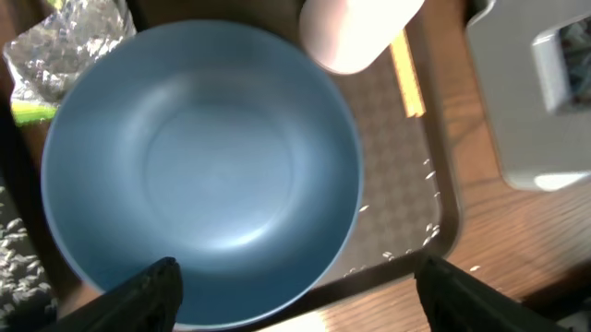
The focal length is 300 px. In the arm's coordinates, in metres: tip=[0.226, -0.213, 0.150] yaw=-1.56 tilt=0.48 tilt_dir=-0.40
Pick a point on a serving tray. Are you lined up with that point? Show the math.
Serving tray: pixel (397, 203)
Going straight down, the gripper lands at: (258, 204)
Error right in the image ≈ 0.125 m
Error up in the image ≈ -0.002 m
Image right, in the arm's axes = (cos(yaw), sin(yaw)) = (cos(-1.56), sin(-1.56)) = (0.011, -1.000)
Image up, in the arm's axes = (-sin(yaw), cos(yaw)) = (1.000, 0.011)
Move = error right × image right + error up × image up = 0.125 × (0.011, -1.000) + (-0.002) × (1.000, 0.011) = (-0.001, -0.125) m
New position = tip + move = (0.226, -0.213) + (-0.001, -0.125) = (0.225, -0.338) m
Length of the move = √((-0.001)² + (-0.125)²) = 0.125 m
Lined up (within 0.02 m)? 0.125 ≥ 0.02, so no
